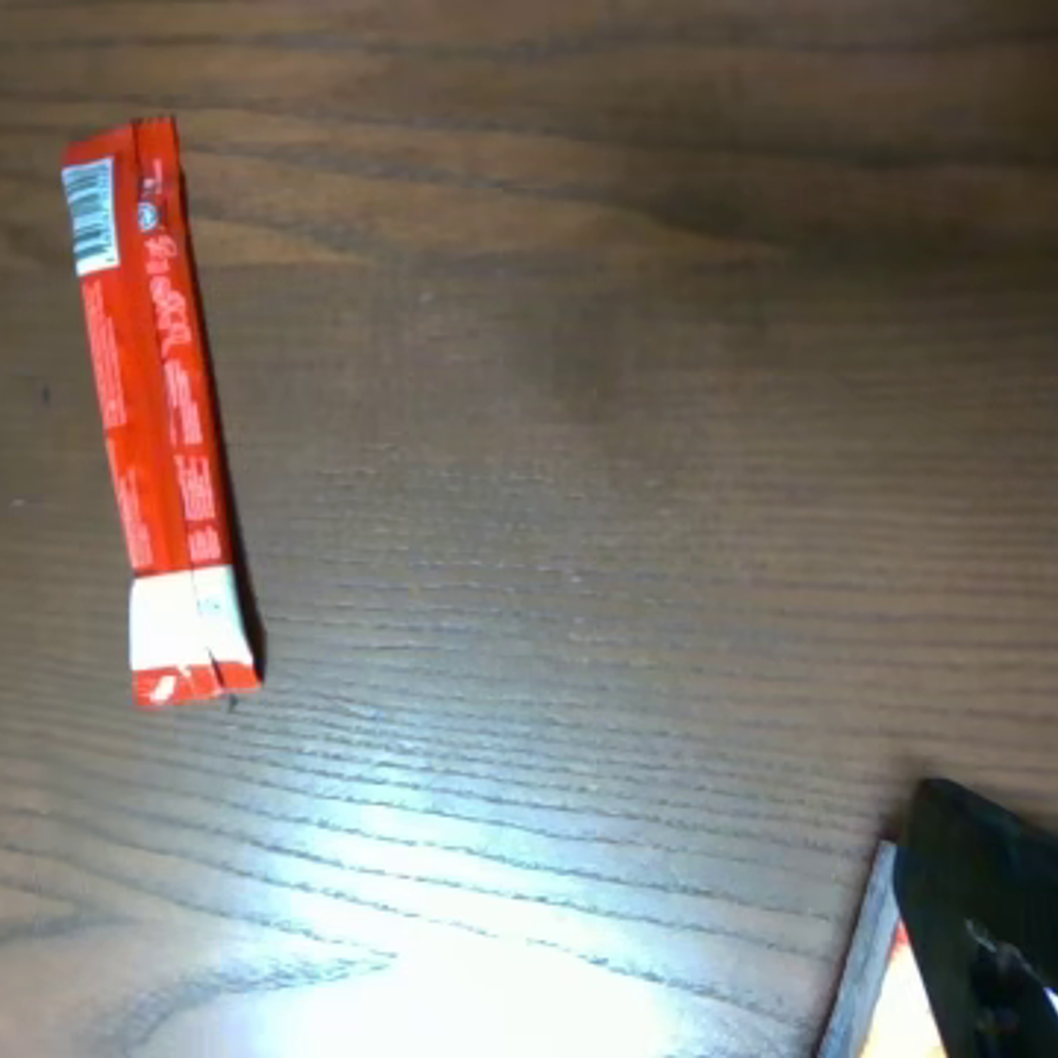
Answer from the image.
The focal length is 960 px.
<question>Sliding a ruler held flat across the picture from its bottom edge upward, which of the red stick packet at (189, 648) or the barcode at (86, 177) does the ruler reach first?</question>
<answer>The red stick packet.</answer>
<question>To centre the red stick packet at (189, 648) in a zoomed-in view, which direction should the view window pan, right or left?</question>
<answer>Left.</answer>
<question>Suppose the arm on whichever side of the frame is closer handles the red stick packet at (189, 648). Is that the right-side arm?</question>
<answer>No.</answer>
